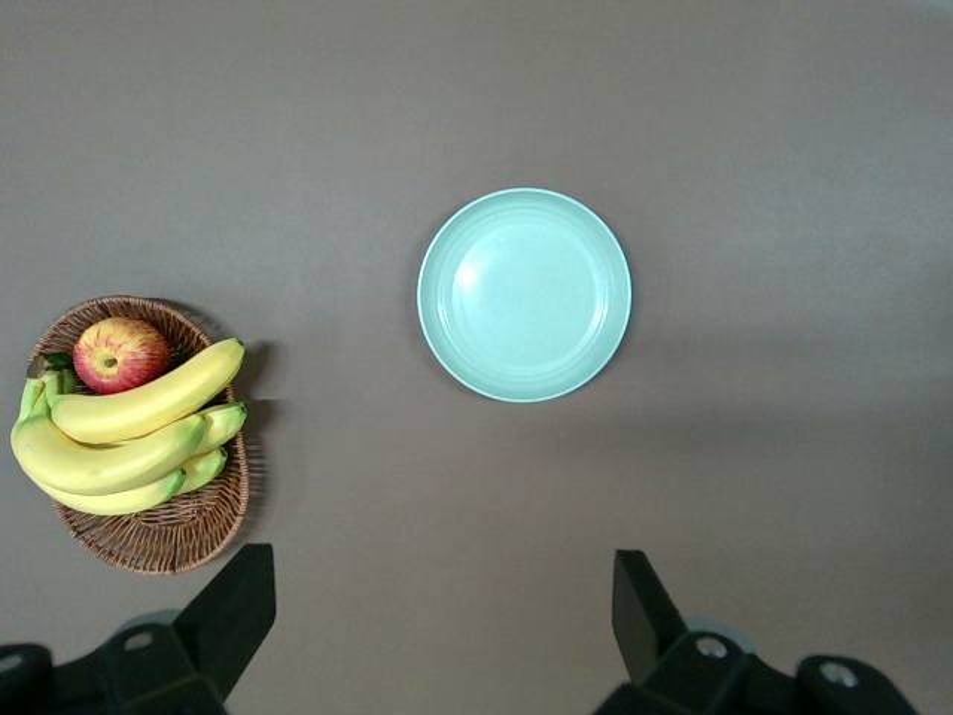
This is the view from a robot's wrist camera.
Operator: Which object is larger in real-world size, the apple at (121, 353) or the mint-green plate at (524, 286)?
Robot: The mint-green plate.
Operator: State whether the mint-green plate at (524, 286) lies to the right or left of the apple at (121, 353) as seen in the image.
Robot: Right.
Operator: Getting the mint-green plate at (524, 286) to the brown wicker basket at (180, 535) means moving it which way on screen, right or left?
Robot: Left.
